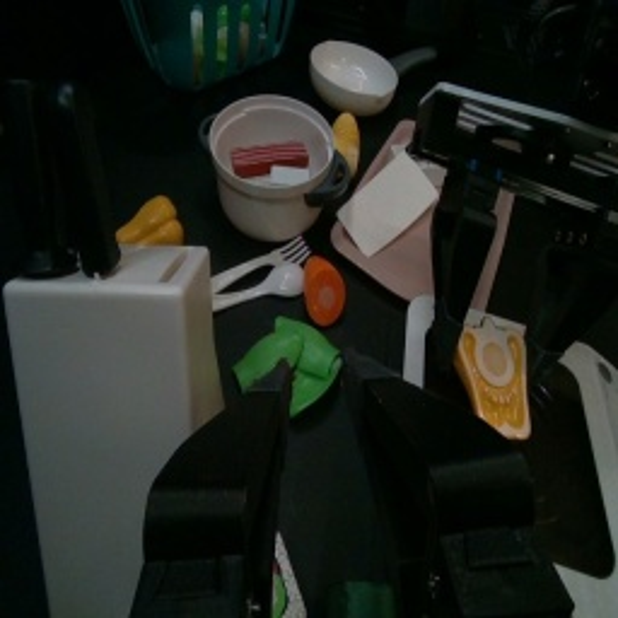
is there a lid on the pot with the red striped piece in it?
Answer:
No, the pot is open.
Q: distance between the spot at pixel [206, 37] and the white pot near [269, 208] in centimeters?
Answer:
19.3 centimeters
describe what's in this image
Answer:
A dim view of a dark surface with toy food, a white pot and pan, a fork and spoon, a pink tray and a white knife block, with black gripper fingers in the foreground.
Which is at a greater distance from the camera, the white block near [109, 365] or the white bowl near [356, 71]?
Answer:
The white bowl
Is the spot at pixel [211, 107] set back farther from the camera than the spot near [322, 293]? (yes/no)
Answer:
Yes
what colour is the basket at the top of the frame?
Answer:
teal
